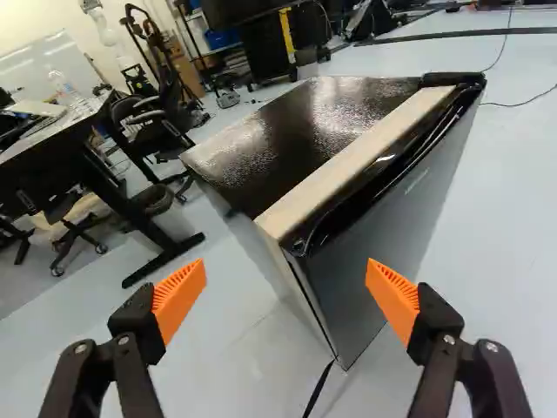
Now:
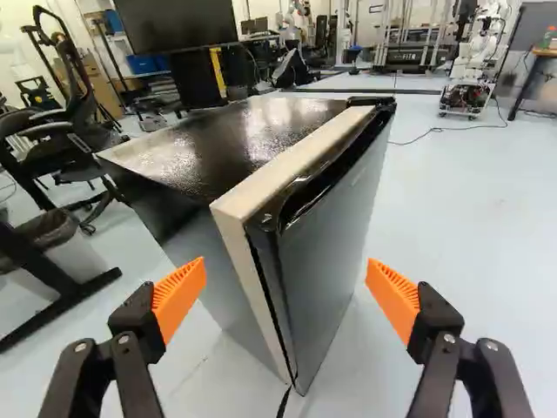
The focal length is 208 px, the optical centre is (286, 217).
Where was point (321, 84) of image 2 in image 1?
[407, 30]
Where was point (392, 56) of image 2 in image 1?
out of view
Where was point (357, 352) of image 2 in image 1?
hidden
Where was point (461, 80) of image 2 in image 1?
out of view
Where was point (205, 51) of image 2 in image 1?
[275, 15]
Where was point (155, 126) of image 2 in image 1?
[229, 103]
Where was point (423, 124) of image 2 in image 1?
[544, 79]
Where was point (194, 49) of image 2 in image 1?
[264, 14]
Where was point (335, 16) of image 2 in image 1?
out of view
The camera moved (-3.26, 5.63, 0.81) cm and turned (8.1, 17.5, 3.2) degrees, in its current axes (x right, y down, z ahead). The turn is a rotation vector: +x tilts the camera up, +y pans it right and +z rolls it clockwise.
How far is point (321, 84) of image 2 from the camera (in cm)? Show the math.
Same point in image 1: (407, 30)
Lens distortion: small
Without the rotation = (407, 30) rotated by (-8.1, -17.5, -3.2) degrees = (318, 89)
Parallax in y = 89 - 84 = 5 px, too small to triangulate
Depth ≈ 473.5 cm
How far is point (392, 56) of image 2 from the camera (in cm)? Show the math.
Same point in image 1: out of view, so can't triangulate
Depth ≈ 487.6 cm
